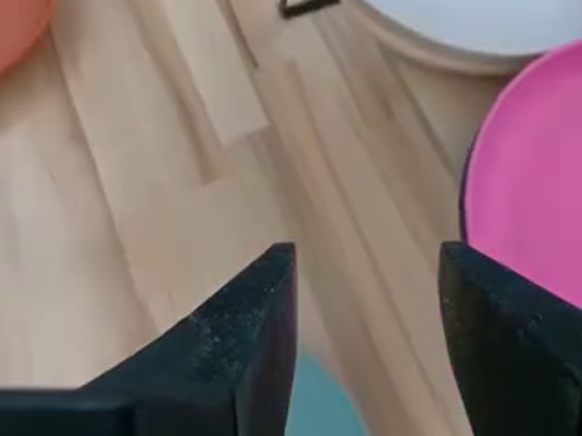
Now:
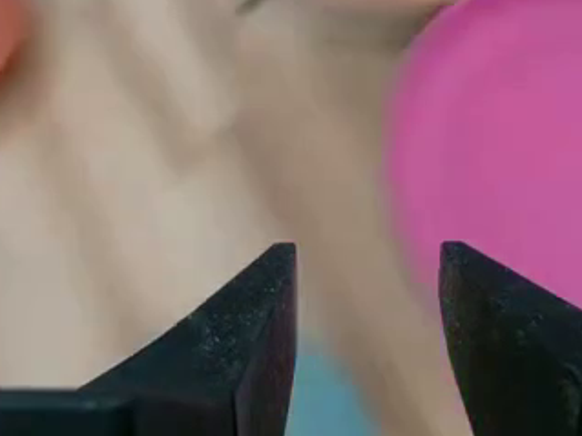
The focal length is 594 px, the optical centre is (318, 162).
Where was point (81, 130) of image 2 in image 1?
[96, 119]
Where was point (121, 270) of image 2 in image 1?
[128, 270]
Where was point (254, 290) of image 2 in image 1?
on the gripper
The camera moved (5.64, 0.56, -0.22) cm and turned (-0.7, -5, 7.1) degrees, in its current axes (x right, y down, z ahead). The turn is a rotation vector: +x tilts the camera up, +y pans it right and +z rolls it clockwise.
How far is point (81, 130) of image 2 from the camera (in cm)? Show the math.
In image 1: (96, 119)
Lens distortion: small
With the camera's turn undone = (96, 119) rotated by (0.7, 5, -7.1) degrees = (149, 137)
Shift in x = 149 − 81 = 68 px
Pixels from centre = 149 − 318 = -169 px
Depth = (focal length × move right − pixels from centre × move ahead) ÷ shift = (594 × 5.64 − (-169) × (-0.22)) ÷ 68 = (3350.16 − 37.18) ÷ 68 = 3312.98 ÷ 68 = 48.7 cm
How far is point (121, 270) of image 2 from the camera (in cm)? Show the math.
In image 1: (128, 270)
Lens distortion: small
With the camera's turn undone = (128, 270) rotated by (0.7, 5, -7.1) degrees = (198, 279)
Shift in x = 198 − 121 = 77 px
Pixels from centre = 198 − 318 = -120 px
Depth = (focal length × move right − pixels from centre × move ahead) ÷ shift = (594 × 5.64 − (-120) × (-0.22)) ÷ 77 = (3350.16 − 26.4) ÷ 77 = 3323.76 ÷ 77 = 43.2 cm
